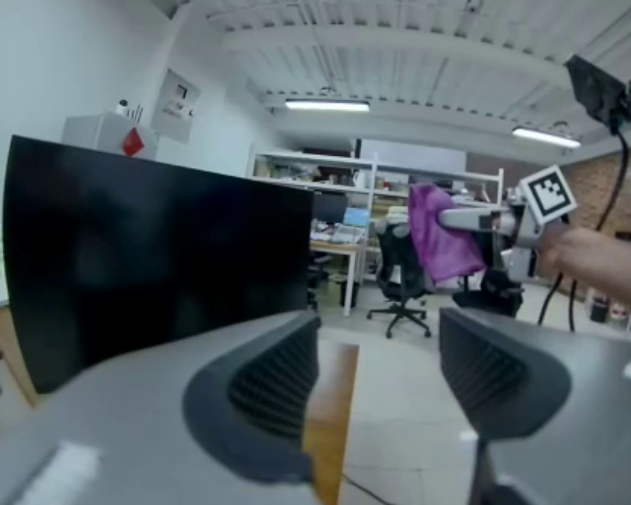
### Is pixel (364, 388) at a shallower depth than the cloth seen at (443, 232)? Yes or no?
no

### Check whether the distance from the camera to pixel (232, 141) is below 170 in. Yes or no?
yes

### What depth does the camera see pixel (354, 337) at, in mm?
1866 mm

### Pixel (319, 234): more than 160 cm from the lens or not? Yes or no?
yes

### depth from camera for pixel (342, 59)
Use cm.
200.9 cm

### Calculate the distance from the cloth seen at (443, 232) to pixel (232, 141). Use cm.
315.9 cm

